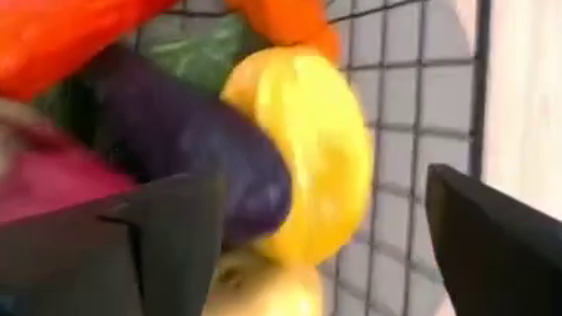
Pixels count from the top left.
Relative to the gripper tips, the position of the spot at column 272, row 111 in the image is higher.
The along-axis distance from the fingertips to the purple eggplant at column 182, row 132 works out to 3.1 in.
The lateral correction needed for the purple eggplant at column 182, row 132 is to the left.
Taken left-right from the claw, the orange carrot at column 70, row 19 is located 3.5 in left.
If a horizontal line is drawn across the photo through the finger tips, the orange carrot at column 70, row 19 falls above it.
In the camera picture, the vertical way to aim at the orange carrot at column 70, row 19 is up.
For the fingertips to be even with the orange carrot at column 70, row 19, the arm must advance 3.9 in.
